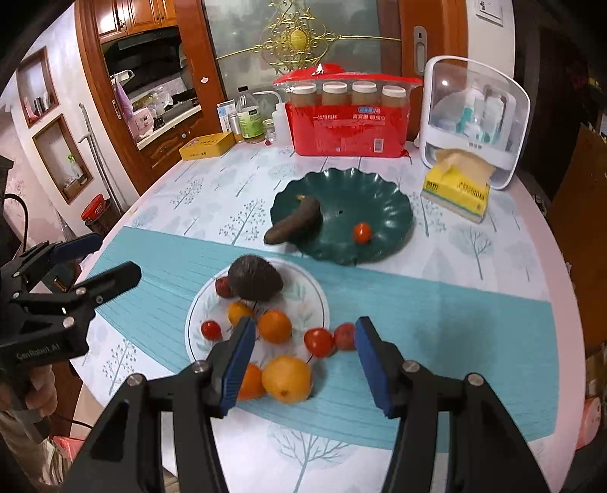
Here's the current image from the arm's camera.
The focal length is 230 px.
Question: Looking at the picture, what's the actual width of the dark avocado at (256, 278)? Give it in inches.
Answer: 2.9 inches

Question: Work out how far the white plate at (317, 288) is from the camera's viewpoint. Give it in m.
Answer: 0.314 meters

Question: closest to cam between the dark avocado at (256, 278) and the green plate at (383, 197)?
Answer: The dark avocado

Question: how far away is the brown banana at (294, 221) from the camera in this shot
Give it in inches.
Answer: 13.1 inches

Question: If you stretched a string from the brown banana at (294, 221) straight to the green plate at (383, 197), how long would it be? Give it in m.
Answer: 0.186 meters

